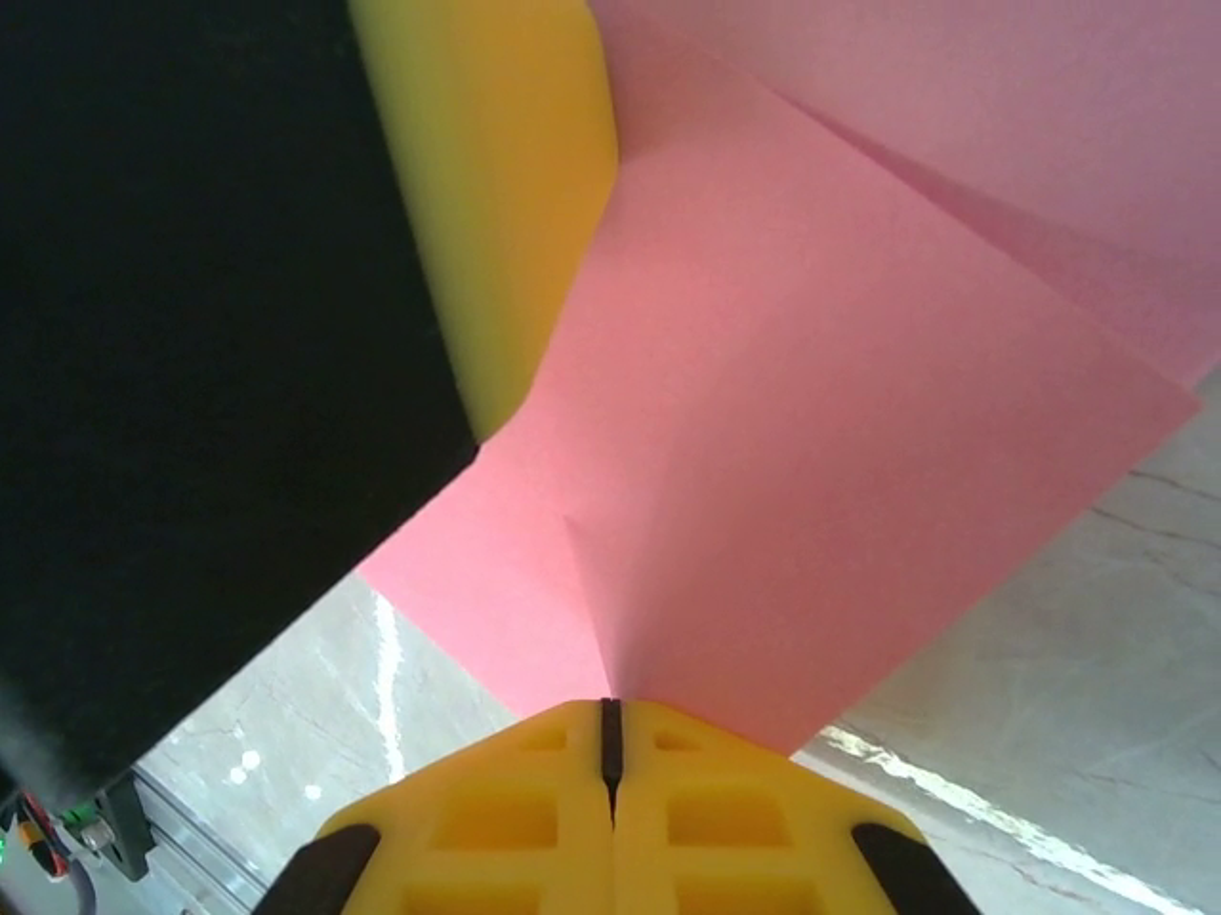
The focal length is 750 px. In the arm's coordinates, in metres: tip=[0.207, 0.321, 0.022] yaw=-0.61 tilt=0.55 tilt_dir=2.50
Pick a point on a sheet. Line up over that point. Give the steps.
Sheet: pixel (821, 420)
Spot straight below the gripper: (650, 696)
Gap right in the picture: about 0.017 m
Gap up in the picture: about 0.041 m
Picture right, in the arm's axes = (cos(yaw), sin(yaw)) = (cos(-0.61), sin(-0.61)) = (0.820, -0.573)
Picture up, in the arm's axes = (-sin(yaw), cos(yaw)) = (0.573, 0.820)
Move = gap right * picture right + gap up * picture up = 0.017 * (0.820, -0.573) + 0.041 * (0.573, 0.820) = (0.037, 0.024) m
Target = tip + move = (0.207, 0.321) + (0.037, 0.024) = (0.244, 0.345) m
Length of the move = sqrt(0.037^2 + 0.024^2) = 0.044 m
Lined up before the move (within 0.02 m)? 0.044 >= 0.02, so no
